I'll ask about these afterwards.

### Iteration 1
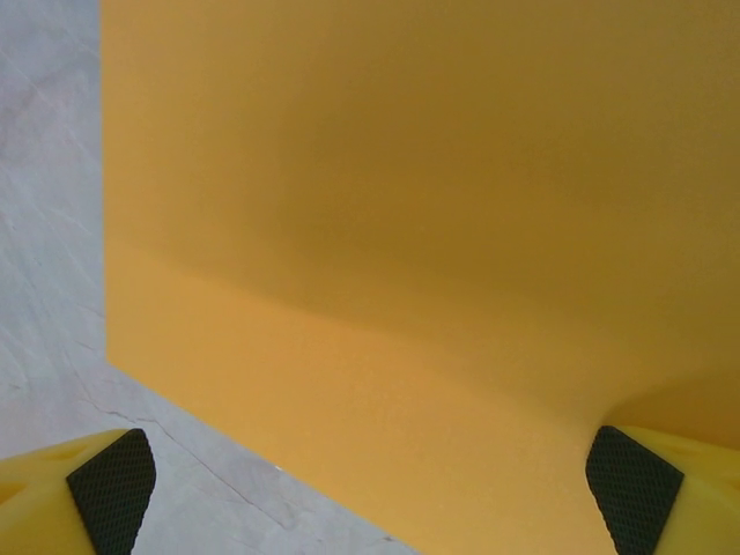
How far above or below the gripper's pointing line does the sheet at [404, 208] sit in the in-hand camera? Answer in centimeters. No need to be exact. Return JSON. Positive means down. {"down_cm": -4}

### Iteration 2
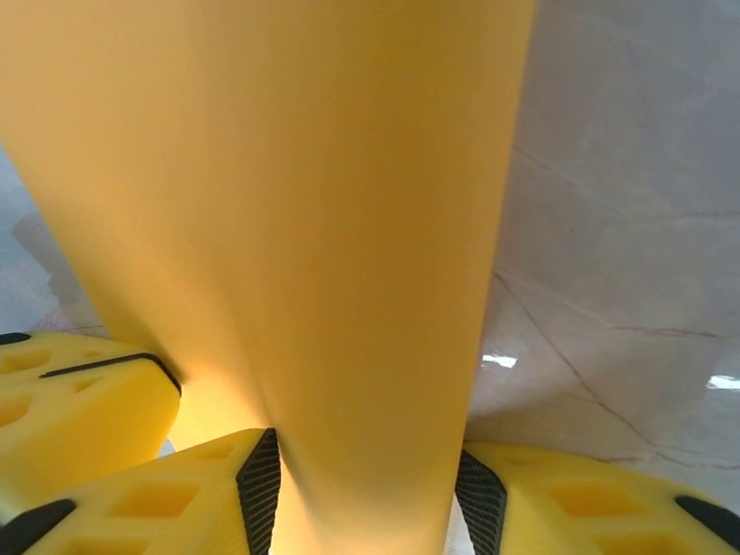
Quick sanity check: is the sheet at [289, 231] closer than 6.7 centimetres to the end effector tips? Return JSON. {"value": true}
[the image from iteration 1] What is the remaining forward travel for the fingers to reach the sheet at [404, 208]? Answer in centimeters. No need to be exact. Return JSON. {"value_cm": 3}

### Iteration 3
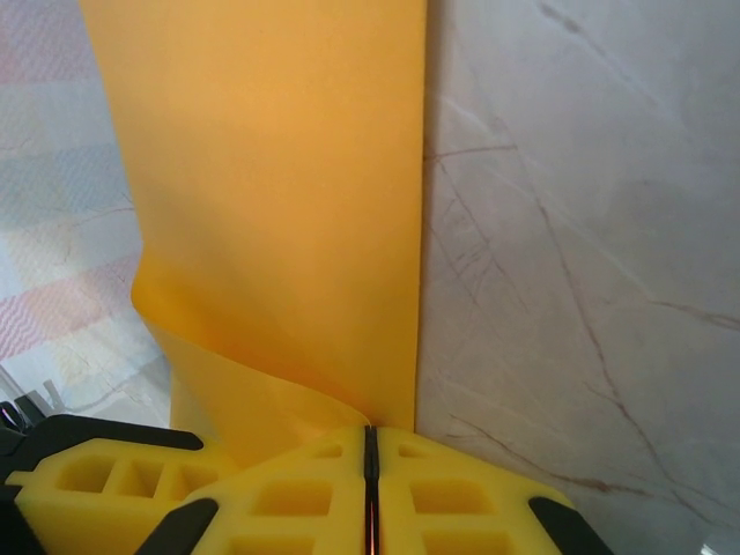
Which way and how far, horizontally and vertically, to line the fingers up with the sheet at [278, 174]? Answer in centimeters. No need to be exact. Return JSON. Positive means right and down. {"right_cm": -2, "down_cm": -5}

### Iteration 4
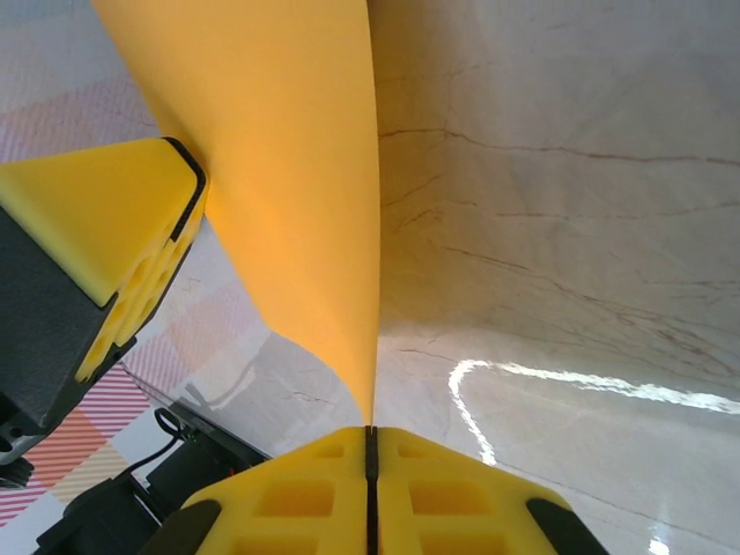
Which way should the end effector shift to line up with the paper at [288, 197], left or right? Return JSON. {"value": "left"}

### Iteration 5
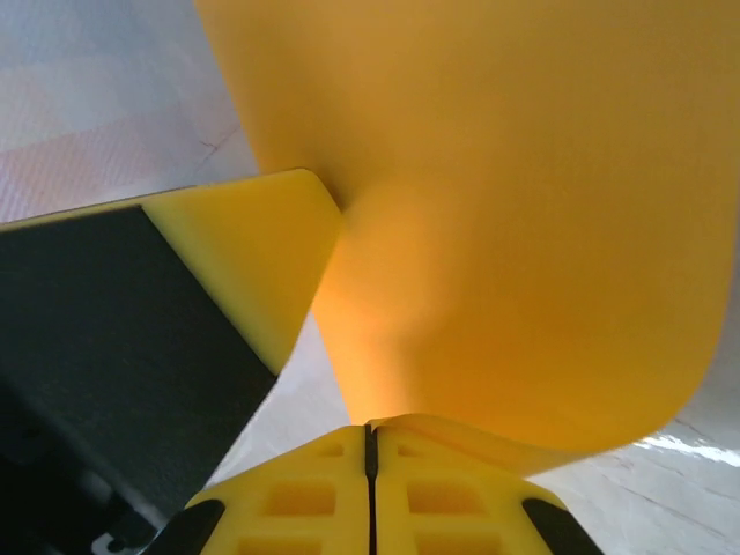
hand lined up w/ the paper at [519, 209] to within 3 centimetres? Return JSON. {"value": false}
